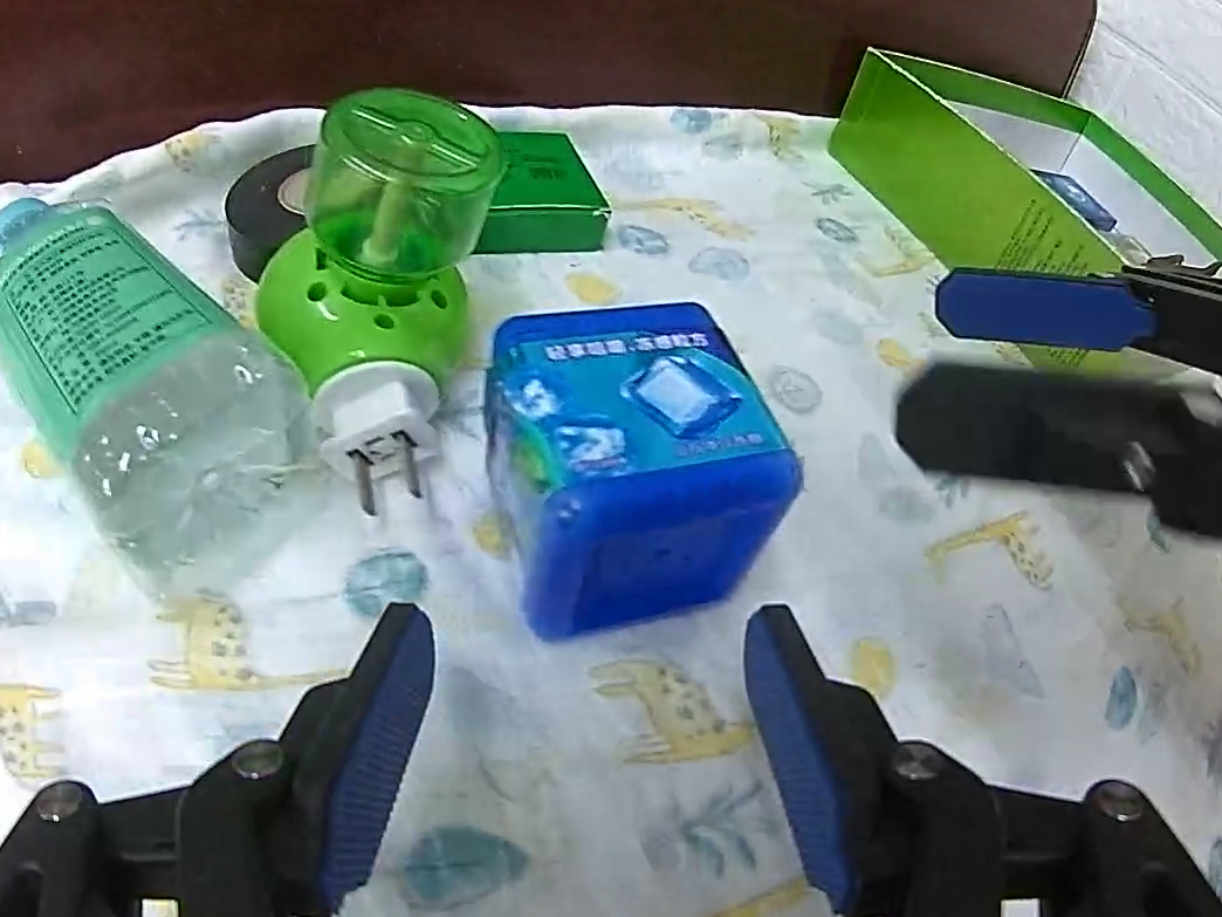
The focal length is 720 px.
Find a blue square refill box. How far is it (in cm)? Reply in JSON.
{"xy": [640, 469], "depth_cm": 12.9}
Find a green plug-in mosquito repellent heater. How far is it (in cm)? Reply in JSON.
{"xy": [361, 299], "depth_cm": 17.1}
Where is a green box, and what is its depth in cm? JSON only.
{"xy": [549, 204], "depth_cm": 24.2}
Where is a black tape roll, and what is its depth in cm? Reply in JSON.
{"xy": [269, 199], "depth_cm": 22.1}
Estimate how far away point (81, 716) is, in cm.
12.0
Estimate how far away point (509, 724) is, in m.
0.145
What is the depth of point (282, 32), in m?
0.217
